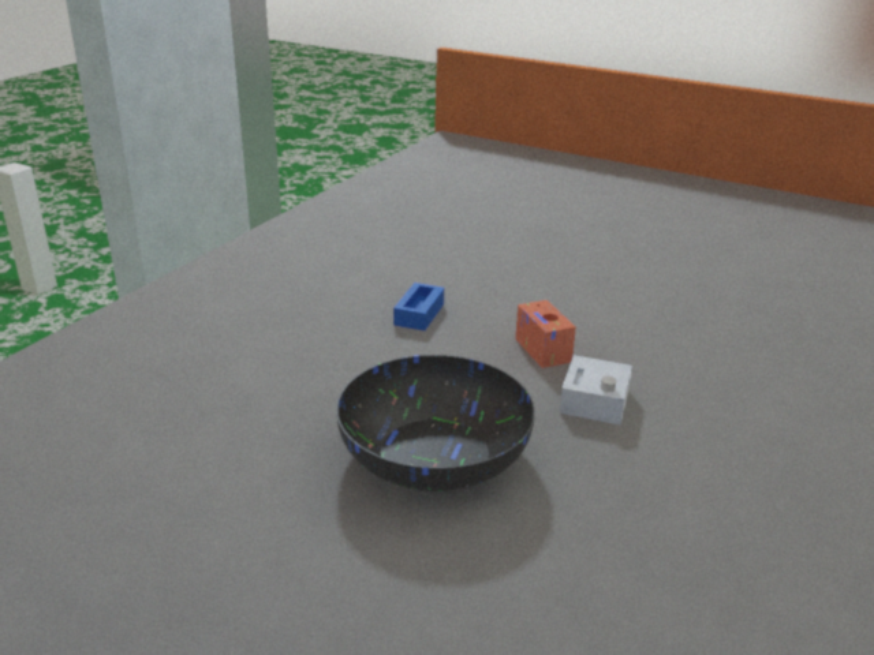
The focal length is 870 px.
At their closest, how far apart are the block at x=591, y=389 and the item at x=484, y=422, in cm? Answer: 5.3
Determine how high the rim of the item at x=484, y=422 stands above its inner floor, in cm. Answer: 4.9
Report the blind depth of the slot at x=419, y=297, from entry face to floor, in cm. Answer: 1.3
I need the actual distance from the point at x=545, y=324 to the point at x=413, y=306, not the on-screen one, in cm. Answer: 17.3
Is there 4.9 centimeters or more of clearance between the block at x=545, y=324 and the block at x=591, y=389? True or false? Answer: false
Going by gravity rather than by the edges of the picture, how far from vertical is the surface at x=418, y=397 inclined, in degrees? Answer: 50
